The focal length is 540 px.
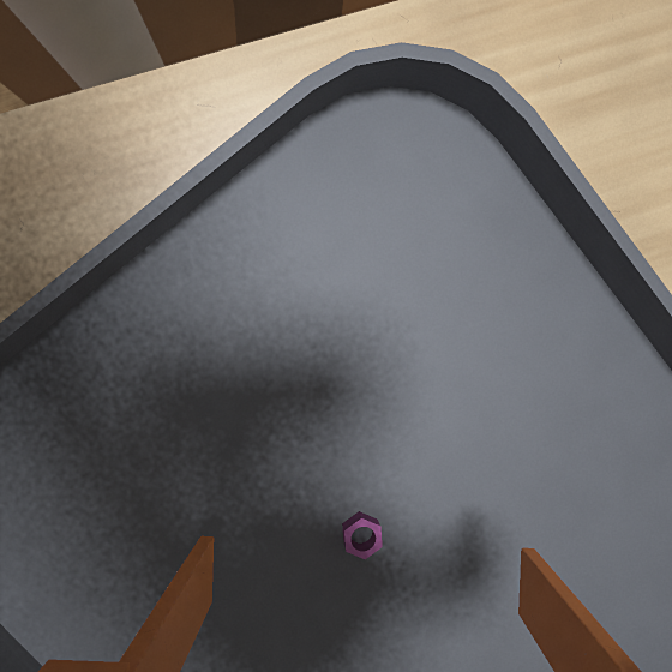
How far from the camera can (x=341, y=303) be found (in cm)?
19.0

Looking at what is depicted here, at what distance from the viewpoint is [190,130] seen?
0.605 feet

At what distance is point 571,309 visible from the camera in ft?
0.652

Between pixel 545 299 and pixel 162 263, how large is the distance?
136mm

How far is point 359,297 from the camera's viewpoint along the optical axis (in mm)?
190

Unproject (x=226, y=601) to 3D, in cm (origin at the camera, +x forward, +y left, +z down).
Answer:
(19.1, 3.9, 9.4)

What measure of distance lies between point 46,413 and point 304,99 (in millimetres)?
132

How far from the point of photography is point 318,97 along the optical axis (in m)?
0.174

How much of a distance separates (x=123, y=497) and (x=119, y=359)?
0.155ft

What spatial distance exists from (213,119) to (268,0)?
715 millimetres

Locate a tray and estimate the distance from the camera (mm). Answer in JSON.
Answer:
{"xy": [340, 382], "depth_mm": 191}

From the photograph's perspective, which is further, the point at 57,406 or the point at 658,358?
the point at 658,358

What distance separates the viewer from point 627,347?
20.2 cm

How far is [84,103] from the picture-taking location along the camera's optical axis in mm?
181

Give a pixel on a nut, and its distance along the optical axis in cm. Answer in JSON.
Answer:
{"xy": [367, 545], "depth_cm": 19.1}

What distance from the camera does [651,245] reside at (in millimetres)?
204

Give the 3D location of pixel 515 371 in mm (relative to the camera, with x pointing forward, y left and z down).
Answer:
(198, -65, 13)
